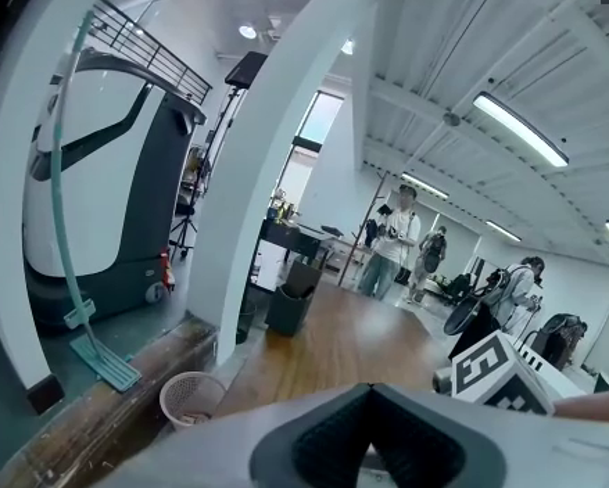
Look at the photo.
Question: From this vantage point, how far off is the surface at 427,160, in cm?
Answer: Maybe 344.7 cm.

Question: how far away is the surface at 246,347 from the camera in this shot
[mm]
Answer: Depth: 1419 mm.

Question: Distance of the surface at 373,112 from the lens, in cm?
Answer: Around 304.5 cm.

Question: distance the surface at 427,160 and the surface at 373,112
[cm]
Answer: My estimate is 137.8 cm.

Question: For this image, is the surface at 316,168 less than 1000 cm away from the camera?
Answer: Yes

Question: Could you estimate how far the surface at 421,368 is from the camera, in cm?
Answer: About 45.8 cm.

